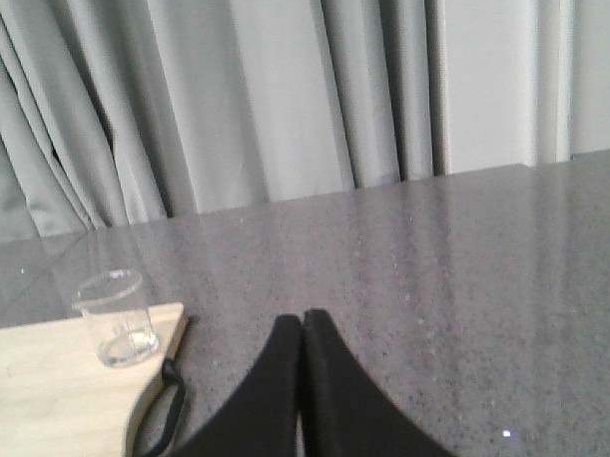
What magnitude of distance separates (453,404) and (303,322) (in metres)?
0.240

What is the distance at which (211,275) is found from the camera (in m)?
0.545

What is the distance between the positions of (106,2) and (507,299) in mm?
627

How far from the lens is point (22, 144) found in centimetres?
70.9

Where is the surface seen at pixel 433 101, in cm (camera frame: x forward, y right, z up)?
(73.7, 19.5, 19.3)

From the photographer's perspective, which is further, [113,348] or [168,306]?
[168,306]

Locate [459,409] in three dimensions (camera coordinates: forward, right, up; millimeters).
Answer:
(308, 96, -112)

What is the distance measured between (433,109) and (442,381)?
1.670ft

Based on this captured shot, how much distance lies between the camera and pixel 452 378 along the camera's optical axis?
0.334 m

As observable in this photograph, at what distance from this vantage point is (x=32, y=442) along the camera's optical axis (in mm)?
313

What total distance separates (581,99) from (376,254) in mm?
436

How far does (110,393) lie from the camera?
0.348 meters

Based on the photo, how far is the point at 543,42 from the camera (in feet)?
2.202

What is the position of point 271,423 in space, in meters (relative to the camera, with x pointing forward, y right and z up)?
(0.072, -0.005, -0.028)

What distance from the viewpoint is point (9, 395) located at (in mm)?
365

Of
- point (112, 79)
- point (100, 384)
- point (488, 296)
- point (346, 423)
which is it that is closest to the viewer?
point (346, 423)

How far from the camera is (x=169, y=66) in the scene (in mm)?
676

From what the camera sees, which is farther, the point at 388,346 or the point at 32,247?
the point at 32,247

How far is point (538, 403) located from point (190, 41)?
600 millimetres

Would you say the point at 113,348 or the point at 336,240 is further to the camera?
the point at 336,240

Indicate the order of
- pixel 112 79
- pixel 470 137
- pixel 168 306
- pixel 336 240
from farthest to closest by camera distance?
pixel 470 137, pixel 112 79, pixel 336 240, pixel 168 306

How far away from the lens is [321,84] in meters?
0.695
